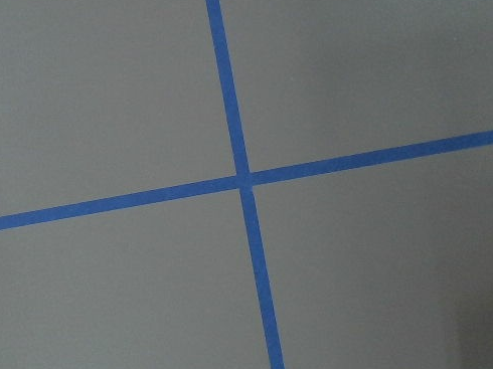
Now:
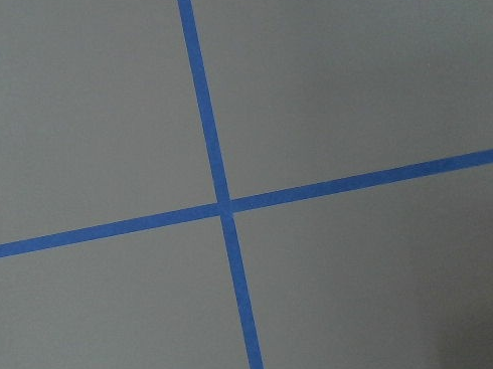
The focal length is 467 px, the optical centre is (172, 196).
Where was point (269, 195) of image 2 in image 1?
[288, 169]
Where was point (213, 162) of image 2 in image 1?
[233, 134]
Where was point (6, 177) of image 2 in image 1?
[24, 146]
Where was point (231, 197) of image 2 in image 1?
[251, 170]
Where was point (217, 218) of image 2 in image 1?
[236, 191]
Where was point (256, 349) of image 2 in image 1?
[272, 323]
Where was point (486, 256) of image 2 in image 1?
out of view
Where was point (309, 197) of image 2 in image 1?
[329, 171]
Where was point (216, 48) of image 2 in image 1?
[238, 20]
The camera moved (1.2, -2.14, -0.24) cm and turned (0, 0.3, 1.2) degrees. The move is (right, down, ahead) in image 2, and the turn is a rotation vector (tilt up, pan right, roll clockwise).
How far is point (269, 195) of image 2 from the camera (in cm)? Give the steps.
Same point in image 1: (288, 169)
Lens distortion: small
Corrected for the turn = (288, 169) rotated by (0, -0.3, -1.2) degrees = (285, 167)
Disparity in y = 167 - 195 = -28 px
Pixels from centre = 167 - 196 = -29 px
Depth = (focal length · move down - pixels from centre · move ahead) / disparity = (467 · (-2.14) - (-29) · (-0.24)) / (-28) = (-999.38 - 6.96) / (-28) = -1006.34 / (-28) = 35.9 cm
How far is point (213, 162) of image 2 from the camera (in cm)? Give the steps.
Same point in image 1: (233, 134)
Lens distortion: small
Corrected for the turn = (233, 134) rotated by (0, -0.3, -1.2) degrees = (229, 133)
Disparity in y = 133 - 162 = -29 px
Pixels from centre = 133 - 196 = -63 px
Depth = (focal length · move down - pixels from centre · move ahead) / disparity = (467 · (-2.14) - (-63) · (-0.24)) / (-29) = (-999.38 - 15.12) / (-29) = -1014.5 / (-29) = 35.0 cm
